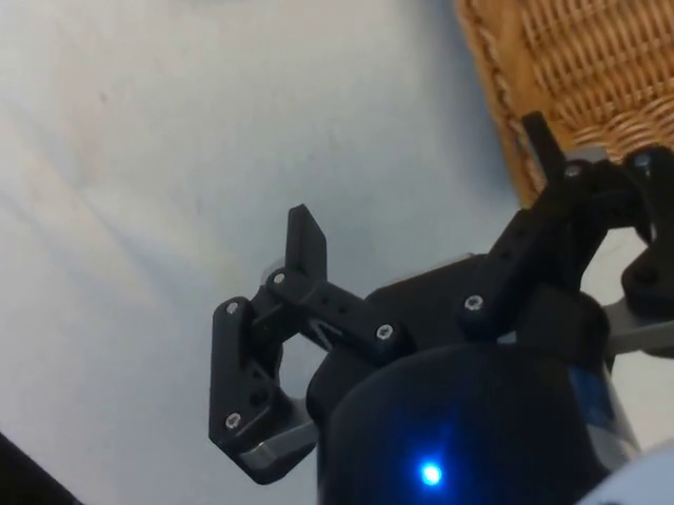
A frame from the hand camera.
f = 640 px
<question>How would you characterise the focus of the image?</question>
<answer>Somewhat soft and slightly blurry</answer>
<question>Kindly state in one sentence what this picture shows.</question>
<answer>The picture shows a black robotic gripper with its fingers apart above a pale surface, beside a partly visible wicker basket.</answer>
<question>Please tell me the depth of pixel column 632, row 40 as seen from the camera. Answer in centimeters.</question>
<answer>Pixel column 632, row 40 sits about 32.1cm away.</answer>
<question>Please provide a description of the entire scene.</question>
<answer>A black robotic gripper with two open, jointed fingers extends over a pale, whitish surface, and a bright blue light glows on its body. Part of a brown woven wicker basket is visible in the upper right corner. Nothing appears to be held between the fingers.</answer>
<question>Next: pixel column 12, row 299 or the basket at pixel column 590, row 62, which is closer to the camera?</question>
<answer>It's the basket at pixel column 590, row 62.</answer>
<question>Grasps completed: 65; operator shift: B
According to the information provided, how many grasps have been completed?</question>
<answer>65 grasps</answer>
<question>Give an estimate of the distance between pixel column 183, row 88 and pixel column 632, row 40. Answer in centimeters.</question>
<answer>Approximately 23.8cm.</answer>
